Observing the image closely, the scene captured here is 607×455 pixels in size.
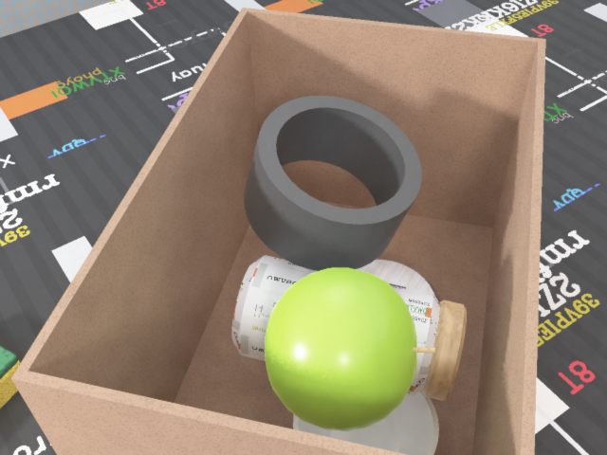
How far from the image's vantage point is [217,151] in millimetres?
461

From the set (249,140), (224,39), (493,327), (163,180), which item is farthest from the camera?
(249,140)

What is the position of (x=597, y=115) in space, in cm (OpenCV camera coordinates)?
(27.7, -10.6, 66.0)

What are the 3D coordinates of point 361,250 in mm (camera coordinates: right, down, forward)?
(33, 13, 395)

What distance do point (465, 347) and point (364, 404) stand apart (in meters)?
0.19

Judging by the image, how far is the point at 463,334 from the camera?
382 mm

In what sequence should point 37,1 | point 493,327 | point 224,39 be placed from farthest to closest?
point 37,1 → point 224,39 → point 493,327

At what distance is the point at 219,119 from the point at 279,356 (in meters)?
0.19

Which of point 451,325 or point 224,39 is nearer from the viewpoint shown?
point 451,325

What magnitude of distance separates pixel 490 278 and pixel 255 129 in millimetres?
208

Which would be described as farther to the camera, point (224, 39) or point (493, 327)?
point (224, 39)

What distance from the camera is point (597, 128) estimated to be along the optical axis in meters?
0.65

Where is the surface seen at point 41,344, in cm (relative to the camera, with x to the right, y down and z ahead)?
(-10.8, 4.8, 28.8)

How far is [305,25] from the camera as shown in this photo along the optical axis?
1.542 ft

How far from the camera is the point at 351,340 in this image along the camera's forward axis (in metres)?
0.31

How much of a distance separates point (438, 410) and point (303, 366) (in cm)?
17.1

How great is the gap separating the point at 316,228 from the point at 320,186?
19.9 cm

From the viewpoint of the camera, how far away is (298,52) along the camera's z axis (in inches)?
19.17

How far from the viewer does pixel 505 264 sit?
1.344 feet

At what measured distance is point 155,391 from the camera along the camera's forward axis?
1.376ft

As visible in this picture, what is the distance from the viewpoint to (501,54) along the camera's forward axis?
450mm

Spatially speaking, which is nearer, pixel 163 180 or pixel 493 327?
pixel 163 180

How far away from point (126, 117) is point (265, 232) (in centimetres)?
33.2
